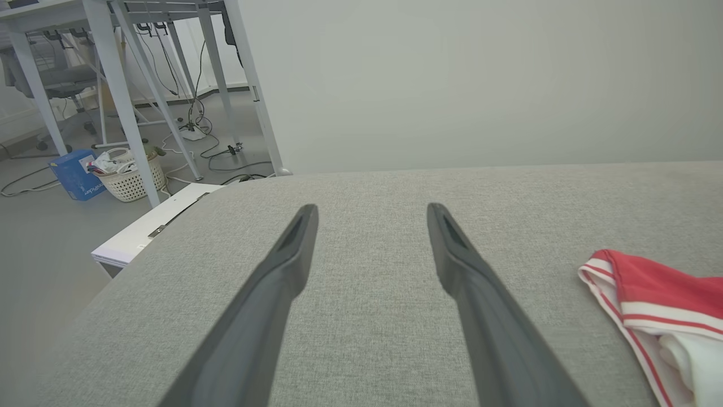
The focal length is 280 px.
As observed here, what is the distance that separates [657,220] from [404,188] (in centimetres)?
26.8

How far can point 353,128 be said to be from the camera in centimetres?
64.7

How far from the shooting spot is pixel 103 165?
118.0cm

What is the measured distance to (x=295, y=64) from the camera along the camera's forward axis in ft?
1.918

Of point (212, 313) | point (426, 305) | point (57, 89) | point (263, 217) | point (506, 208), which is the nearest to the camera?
point (426, 305)

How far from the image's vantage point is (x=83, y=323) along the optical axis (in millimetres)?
253

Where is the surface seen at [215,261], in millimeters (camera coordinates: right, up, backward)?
(-159, -73, -296)

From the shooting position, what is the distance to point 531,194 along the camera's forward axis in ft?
1.083

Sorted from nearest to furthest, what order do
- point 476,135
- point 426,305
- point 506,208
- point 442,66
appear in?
1. point 426,305
2. point 506,208
3. point 442,66
4. point 476,135

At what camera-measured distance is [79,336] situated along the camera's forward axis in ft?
0.787

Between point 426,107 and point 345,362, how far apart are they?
1.723 ft

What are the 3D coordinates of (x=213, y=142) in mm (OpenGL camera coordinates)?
(-932, 327, -1716)

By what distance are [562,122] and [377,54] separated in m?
0.410

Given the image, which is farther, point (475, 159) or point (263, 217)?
point (475, 159)

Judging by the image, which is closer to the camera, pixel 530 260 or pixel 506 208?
pixel 530 260

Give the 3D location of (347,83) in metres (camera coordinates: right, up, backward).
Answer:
(-0.032, 0.237, -0.590)

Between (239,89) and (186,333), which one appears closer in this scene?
(186,333)

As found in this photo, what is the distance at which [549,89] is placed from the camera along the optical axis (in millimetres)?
533

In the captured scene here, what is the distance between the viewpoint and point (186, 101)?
2.459 meters

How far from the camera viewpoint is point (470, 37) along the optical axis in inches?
19.93

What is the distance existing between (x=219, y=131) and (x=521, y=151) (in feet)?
6.082

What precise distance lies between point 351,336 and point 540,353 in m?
0.176

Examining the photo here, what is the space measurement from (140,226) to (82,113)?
2509mm
